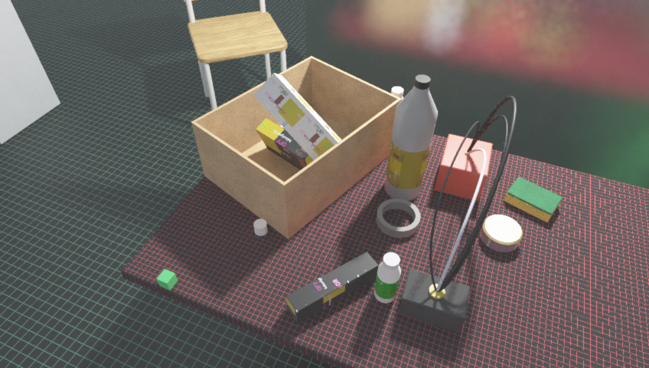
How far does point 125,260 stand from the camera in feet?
6.071

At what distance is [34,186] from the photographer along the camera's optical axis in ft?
7.028

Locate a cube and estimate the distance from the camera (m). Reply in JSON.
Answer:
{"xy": [167, 279], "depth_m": 0.894}

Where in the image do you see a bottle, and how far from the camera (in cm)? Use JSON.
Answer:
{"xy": [411, 141], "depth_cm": 95.6}

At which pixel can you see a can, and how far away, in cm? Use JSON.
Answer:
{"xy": [500, 233], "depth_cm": 97.4}

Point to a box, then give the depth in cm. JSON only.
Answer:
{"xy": [331, 287], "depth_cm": 86.4}

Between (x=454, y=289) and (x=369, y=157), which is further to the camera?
(x=369, y=157)

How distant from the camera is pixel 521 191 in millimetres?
1069

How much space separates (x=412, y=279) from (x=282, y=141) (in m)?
0.456

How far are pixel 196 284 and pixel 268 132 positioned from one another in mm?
408

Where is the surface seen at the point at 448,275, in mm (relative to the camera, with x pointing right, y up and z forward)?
(227, -168, 827)

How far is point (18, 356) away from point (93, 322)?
0.249m

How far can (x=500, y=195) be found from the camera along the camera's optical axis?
1.101m

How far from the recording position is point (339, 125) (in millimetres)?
1288

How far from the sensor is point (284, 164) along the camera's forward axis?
1169 millimetres

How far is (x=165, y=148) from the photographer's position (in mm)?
2348

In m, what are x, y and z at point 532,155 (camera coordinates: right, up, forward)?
(0.683, 0.094, 1.478)

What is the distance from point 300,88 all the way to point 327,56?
33.8cm

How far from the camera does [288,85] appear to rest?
101.1 cm

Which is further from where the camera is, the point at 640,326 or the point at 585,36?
the point at 585,36

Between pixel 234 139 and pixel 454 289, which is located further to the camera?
pixel 234 139
